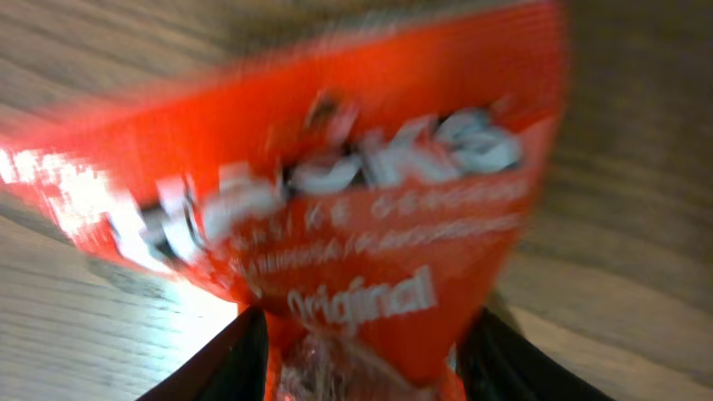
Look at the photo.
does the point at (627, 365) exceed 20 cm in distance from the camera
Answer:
no
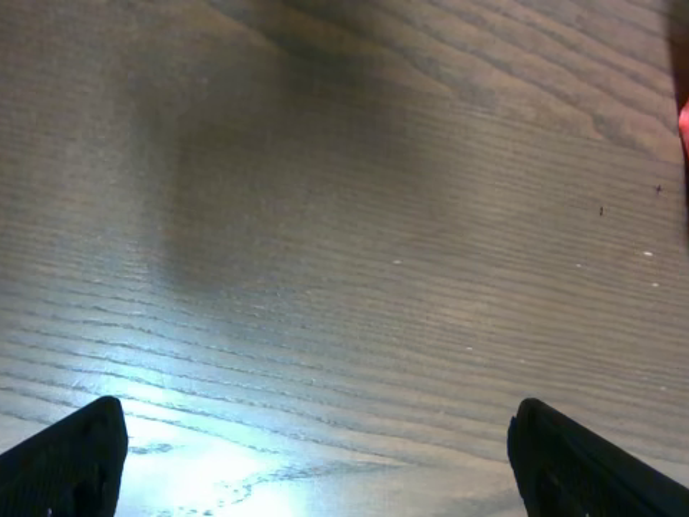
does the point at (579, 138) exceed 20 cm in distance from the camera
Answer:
yes
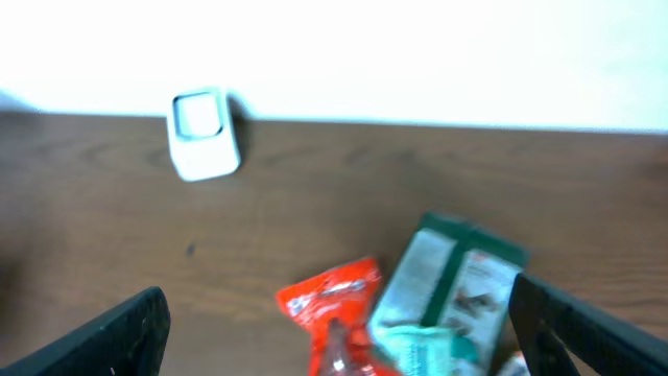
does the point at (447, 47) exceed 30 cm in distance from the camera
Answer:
yes
